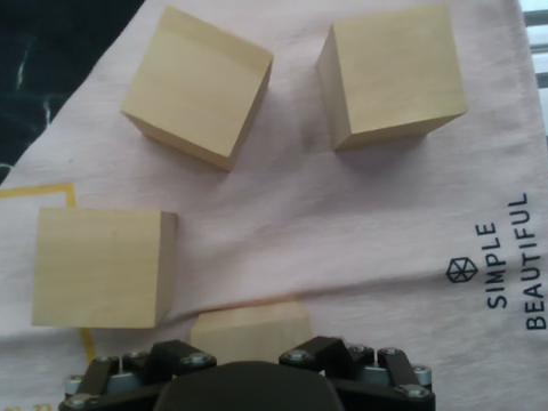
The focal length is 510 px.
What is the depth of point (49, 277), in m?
0.255
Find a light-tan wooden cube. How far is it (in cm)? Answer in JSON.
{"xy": [242, 335], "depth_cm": 25.7}
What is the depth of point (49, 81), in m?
0.317
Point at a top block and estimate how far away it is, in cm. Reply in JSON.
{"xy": [392, 85], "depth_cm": 26.4}
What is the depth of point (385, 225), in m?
0.316
